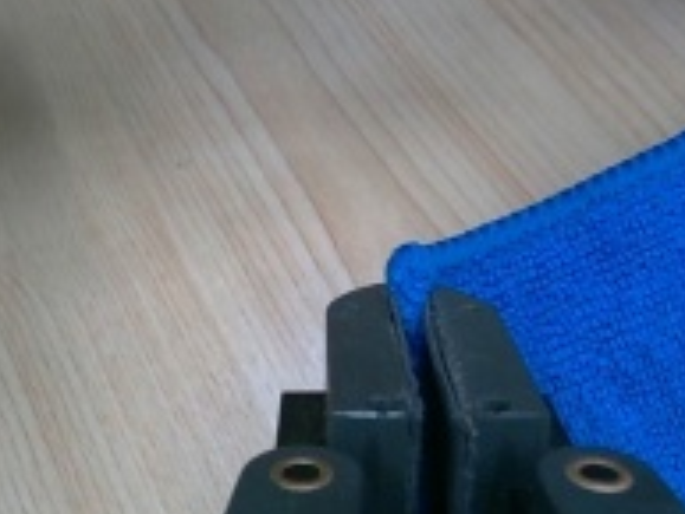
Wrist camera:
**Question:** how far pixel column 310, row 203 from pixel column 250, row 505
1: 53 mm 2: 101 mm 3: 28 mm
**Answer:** 2

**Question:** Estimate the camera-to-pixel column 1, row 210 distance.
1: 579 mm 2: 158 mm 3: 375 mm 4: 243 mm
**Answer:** 2

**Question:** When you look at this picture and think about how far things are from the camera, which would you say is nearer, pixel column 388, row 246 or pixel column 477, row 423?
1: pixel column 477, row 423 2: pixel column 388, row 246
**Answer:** 1

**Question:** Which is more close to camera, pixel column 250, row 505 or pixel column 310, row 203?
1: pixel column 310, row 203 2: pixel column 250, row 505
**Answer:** 2

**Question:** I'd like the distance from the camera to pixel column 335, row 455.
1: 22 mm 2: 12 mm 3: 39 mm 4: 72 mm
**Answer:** 4

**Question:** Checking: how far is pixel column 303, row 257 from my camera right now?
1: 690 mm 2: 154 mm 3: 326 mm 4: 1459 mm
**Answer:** 2

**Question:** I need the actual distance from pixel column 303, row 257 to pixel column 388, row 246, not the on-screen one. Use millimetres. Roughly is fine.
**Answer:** 17 mm

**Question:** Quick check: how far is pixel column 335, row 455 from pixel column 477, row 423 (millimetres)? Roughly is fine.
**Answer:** 14 mm

